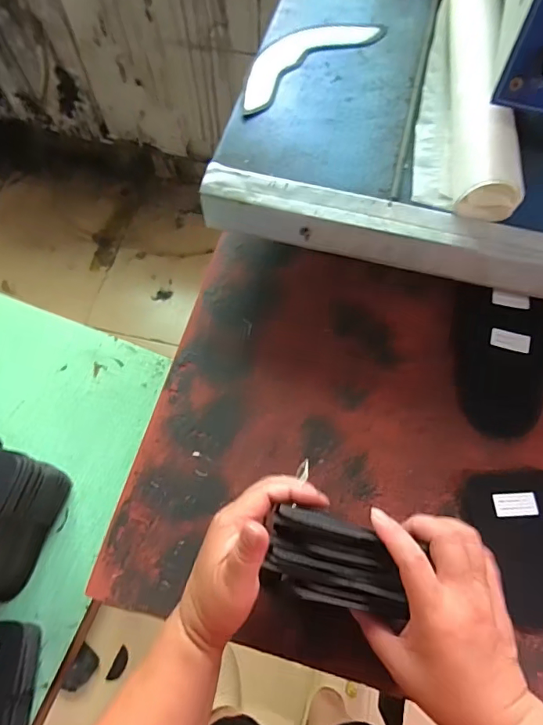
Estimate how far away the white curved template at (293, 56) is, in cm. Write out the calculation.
Endpoints: (242, 115), (383, 28)
Physical span ~ 18.3 cm
Apparent span = sqrt((383 - 242)**2 + (115 - 28)**2) = 166 px
Focal length ~ 460 px
Depth = focal length * physical span / apparent span = 460 * 18.3 / 166 = 50.7 cm
